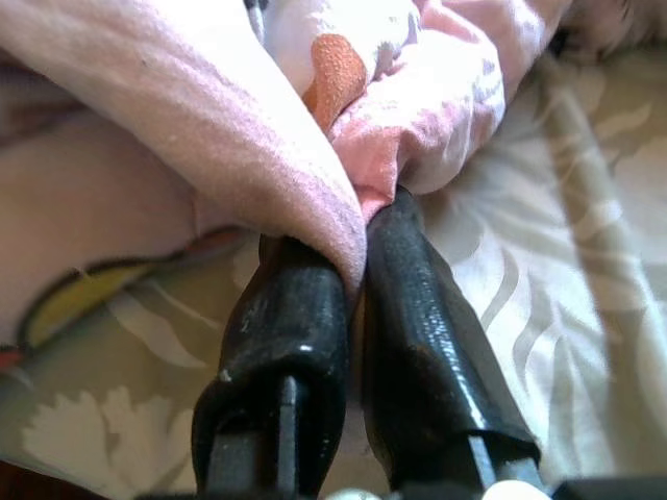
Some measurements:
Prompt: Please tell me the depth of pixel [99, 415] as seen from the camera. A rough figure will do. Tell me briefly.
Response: Approximately 0.13 metres.

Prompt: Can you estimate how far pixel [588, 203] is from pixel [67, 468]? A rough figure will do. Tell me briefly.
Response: Just about 0.21 metres.

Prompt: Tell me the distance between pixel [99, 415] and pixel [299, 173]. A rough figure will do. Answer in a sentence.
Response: They're about 0.12 metres apart.

